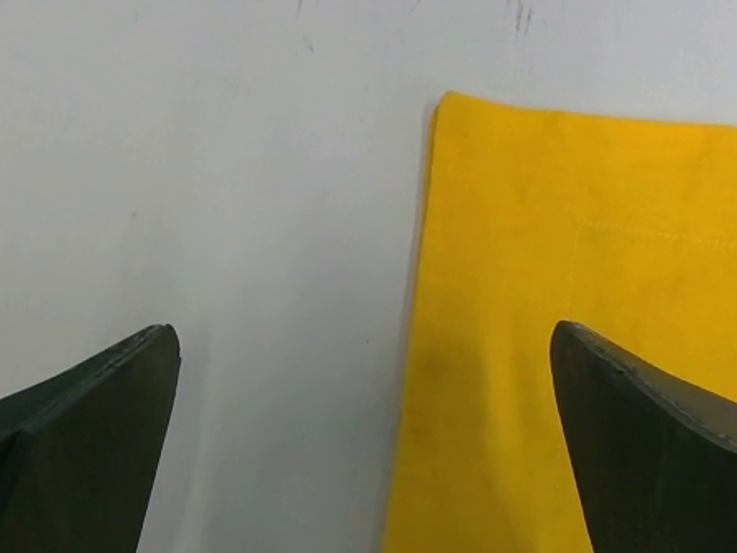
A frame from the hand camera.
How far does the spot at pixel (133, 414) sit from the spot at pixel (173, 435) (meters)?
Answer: 0.060 meters
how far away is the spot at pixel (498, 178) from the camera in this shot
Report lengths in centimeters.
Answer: 20.9 centimeters
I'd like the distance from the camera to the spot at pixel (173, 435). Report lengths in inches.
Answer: 7.0 inches
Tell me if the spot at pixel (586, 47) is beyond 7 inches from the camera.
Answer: yes
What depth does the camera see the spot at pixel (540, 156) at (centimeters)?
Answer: 21.3 centimeters
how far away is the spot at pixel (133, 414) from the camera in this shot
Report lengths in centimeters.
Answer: 12.2 centimeters
